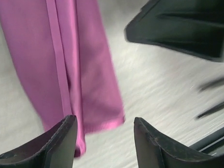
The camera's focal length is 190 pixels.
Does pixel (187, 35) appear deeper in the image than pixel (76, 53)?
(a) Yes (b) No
(b) No
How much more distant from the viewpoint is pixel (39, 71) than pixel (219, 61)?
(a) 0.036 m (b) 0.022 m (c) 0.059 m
(c) 0.059 m
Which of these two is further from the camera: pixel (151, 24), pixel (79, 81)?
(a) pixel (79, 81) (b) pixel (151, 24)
(a) pixel (79, 81)
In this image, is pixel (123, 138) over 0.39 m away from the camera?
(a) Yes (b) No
(b) No
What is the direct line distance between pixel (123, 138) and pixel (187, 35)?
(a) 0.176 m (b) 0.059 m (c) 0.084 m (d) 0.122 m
(a) 0.176 m
